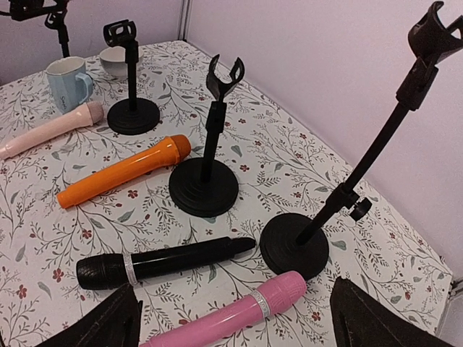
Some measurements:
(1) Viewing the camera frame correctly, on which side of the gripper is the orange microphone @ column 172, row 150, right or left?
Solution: Left.
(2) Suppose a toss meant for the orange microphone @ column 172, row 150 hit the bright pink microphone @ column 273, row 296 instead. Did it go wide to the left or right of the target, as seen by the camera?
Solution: Right.
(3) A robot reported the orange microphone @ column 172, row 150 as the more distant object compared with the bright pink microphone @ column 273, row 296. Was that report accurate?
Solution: Yes.
